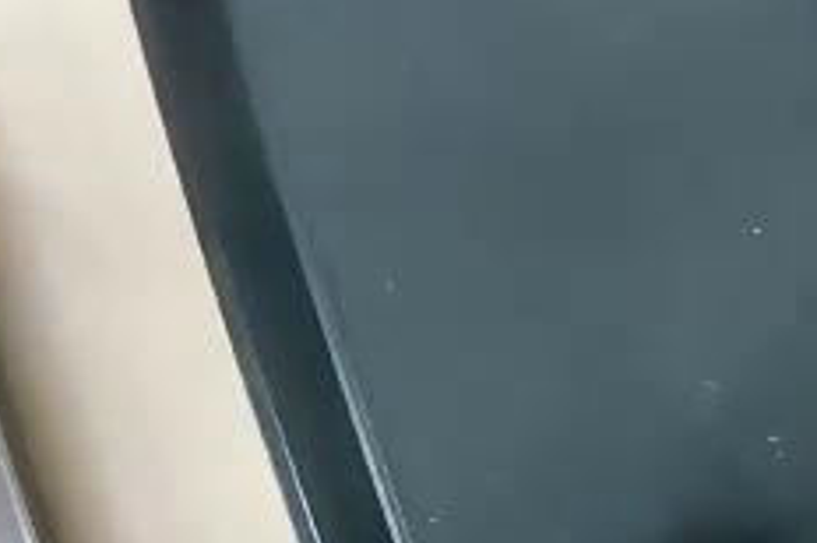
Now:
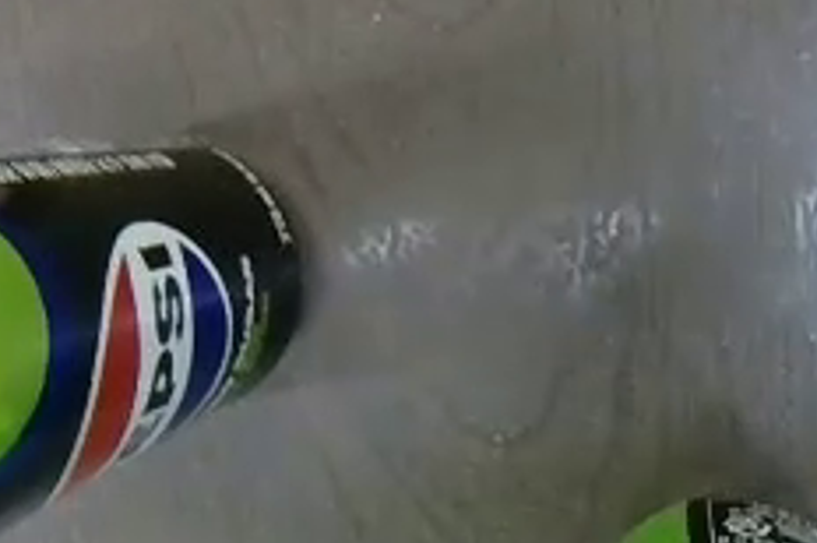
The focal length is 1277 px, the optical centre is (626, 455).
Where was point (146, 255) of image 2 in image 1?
out of view
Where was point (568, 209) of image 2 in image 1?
out of view
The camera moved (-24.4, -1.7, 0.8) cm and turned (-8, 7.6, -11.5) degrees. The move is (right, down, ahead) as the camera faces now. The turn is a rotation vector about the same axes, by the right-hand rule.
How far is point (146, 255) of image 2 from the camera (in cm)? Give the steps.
Same point in image 1: out of view, so can't triangulate
Depth ≈ 16.2 cm
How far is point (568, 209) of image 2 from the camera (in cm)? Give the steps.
Same point in image 1: out of view, so can't triangulate
Depth ≈ 22.5 cm
